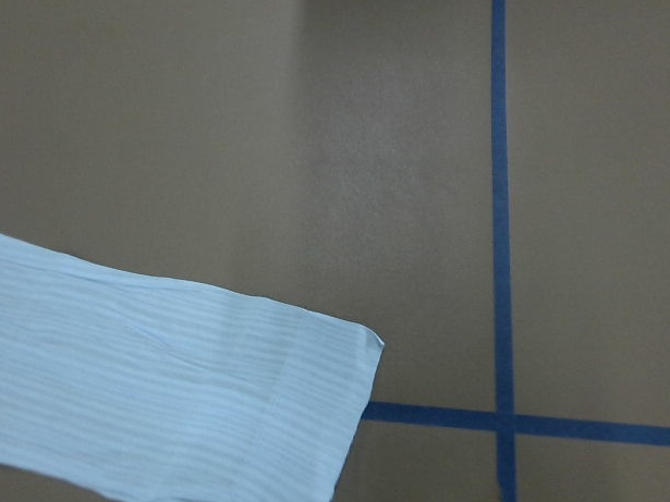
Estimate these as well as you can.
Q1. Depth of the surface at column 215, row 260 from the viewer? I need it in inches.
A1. 12.1in or so.

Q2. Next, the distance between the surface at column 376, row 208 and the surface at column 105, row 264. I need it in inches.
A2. ~6.7in

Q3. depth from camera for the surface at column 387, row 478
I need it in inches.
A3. Around 10.4in.

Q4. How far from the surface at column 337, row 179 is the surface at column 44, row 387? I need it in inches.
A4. 8.3in

